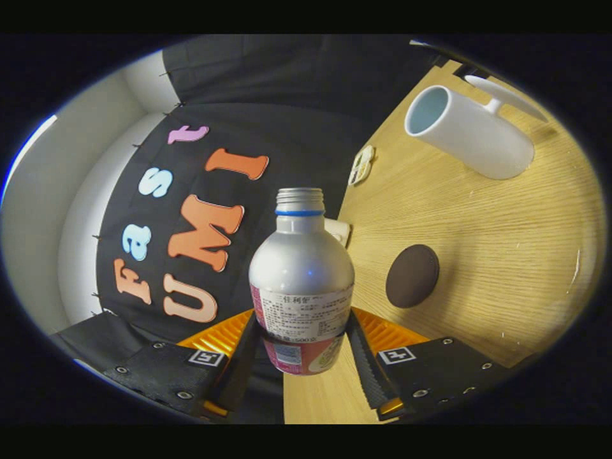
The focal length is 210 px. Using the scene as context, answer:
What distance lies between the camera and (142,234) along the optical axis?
848mm

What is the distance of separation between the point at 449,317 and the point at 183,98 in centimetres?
153.6

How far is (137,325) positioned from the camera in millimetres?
808

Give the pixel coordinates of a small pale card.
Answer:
(361,165)

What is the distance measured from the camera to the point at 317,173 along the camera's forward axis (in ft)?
3.06

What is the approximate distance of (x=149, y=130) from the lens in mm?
905

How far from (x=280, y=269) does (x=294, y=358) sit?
0.234 ft

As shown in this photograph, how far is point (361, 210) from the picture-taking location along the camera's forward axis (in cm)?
52.2

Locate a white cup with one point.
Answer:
(466, 131)

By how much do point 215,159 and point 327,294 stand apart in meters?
1.01

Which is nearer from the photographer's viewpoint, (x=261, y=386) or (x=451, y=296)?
(x=451, y=296)

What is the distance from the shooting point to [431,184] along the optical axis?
0.24m

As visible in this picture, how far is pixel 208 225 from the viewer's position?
0.89 m

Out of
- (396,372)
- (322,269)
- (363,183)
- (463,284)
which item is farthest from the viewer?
(363,183)

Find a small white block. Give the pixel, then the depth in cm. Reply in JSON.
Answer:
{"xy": [338, 229], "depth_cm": 54.7}

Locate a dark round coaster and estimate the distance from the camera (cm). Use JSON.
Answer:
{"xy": [412, 275], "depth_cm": 23.8}

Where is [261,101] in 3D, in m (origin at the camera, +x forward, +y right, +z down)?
(0.901, -0.228, -0.791)

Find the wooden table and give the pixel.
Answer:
(495, 255)

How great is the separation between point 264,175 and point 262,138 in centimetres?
22.5

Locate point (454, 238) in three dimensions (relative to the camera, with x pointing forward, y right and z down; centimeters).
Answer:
(18.2, 15.9, 0.9)

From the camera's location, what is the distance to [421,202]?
26.3 centimetres

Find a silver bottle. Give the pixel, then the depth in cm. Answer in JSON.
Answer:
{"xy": [300, 268], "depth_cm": 9.9}

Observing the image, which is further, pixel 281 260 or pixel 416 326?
pixel 416 326
